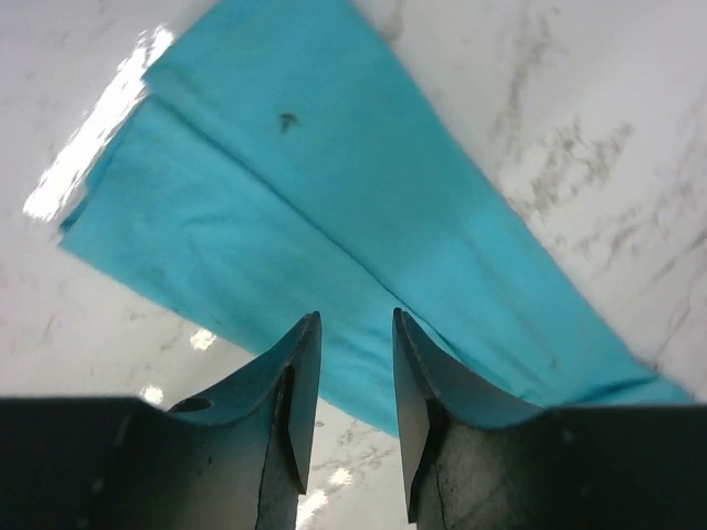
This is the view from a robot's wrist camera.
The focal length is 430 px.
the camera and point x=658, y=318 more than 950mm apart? No.
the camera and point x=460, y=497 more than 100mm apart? No.
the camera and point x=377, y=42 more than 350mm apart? No.
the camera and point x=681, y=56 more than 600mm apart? No.
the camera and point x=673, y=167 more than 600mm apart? No.
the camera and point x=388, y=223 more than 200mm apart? Yes.
